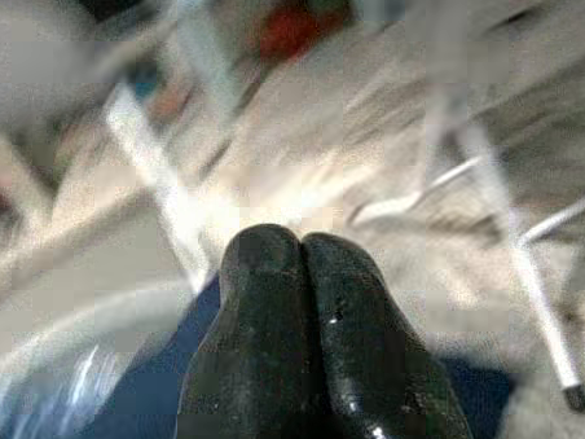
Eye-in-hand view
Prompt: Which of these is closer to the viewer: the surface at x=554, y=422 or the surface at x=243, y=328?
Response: The surface at x=243, y=328.

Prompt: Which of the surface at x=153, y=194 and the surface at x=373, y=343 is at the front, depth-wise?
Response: The surface at x=373, y=343.

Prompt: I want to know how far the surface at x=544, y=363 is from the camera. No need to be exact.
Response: Approximately 32 in.

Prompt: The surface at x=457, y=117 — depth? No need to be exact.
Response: Approximately 31 in.

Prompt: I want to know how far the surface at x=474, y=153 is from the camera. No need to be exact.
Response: Approximately 32 in.

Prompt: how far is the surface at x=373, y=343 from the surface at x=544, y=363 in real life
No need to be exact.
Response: Approximately 34 in.

